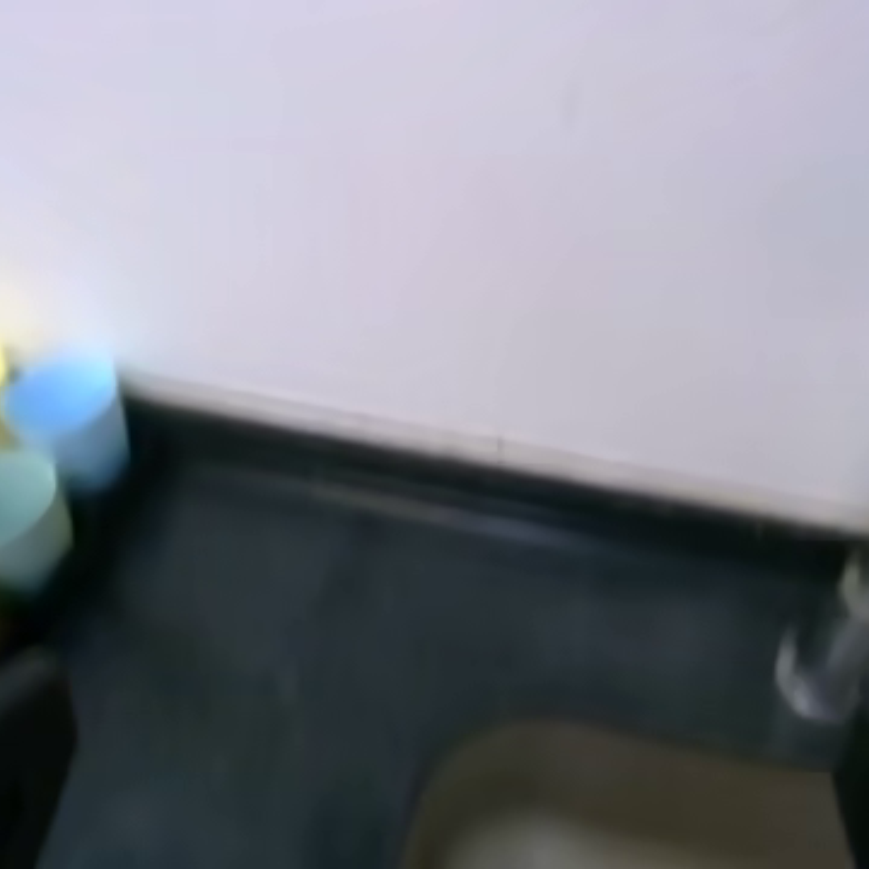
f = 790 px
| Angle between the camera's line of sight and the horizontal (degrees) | 46 |
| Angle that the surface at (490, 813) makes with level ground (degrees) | 1 |
